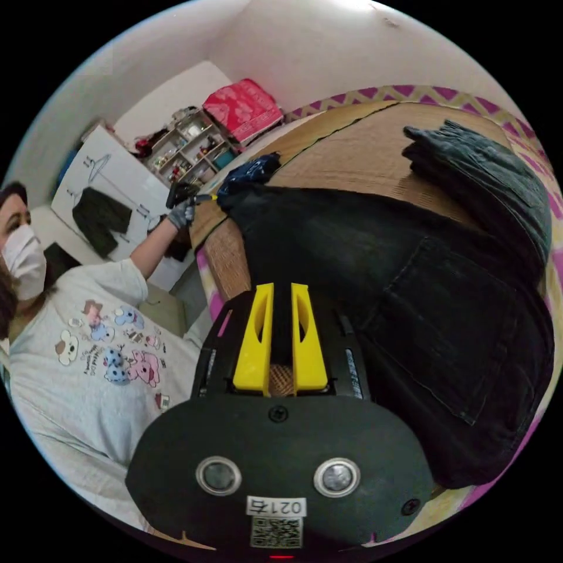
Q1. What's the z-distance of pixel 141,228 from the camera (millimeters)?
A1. Around 1927 mm.

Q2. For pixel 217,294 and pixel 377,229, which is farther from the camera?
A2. Pixel 217,294.

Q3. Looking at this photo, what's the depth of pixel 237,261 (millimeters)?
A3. Around 476 mm.

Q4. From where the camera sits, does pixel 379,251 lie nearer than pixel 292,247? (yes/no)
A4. Yes.

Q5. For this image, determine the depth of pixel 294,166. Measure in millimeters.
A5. Around 638 mm.

